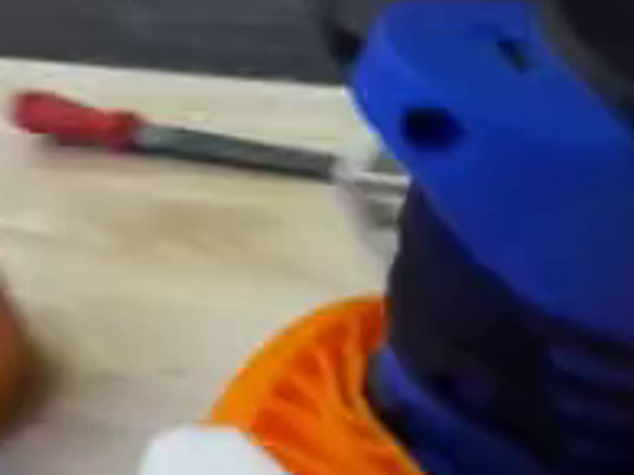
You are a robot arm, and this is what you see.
Question: At what distance from the camera does the spot at pixel (56, 466) appear?
Answer: ~0.640 m.

Question: please estimate depth for the spot at pixel (352, 174)
Answer: ~0.672 m.

Question: Measure the straight-line distance from the spot at pixel (352, 174) to the spot at pixel (17, 89).
Answer: ~0.400 m.

Question: Give me the range from the camera to the spot at pixel (317, 141).
Answer: ~0.801 m.

Question: Which sits in front relative to the camera, the spot at pixel (17, 89) or the spot at pixel (108, 265)?
Answer: The spot at pixel (108, 265).

Question: How far away from the viewer does the spot at pixel (385, 265) sit?
Answer: ~0.680 m.

Question: how far away is the spot at pixel (1, 37) from the camera in this shot
Answer: ~3.293 m.

Question: Tell me how far it is between the spot at pixel (1, 37) and the spot at pixel (317, 141).
Answer: ~2.656 m.

